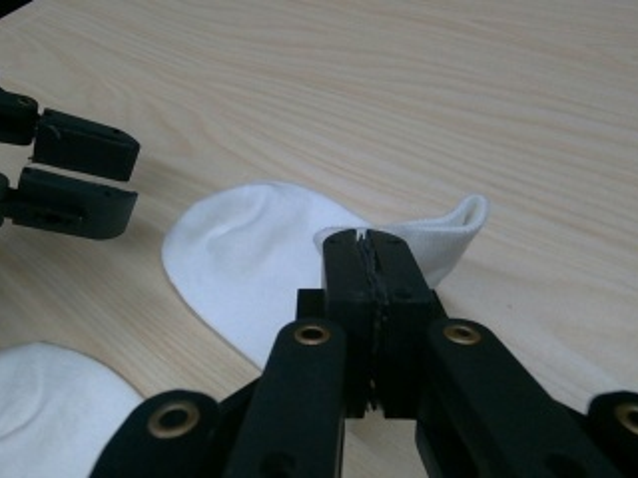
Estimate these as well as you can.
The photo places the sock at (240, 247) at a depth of 0.206 m.
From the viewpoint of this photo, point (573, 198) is 0.198 m away.
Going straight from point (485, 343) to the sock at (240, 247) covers 0.155 m.
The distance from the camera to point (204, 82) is 0.291 m.
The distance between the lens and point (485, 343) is 0.065 m.
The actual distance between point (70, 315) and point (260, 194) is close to 0.105 m.
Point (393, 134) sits 0.238 m from the camera.
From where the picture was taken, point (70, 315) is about 0.198 m away.
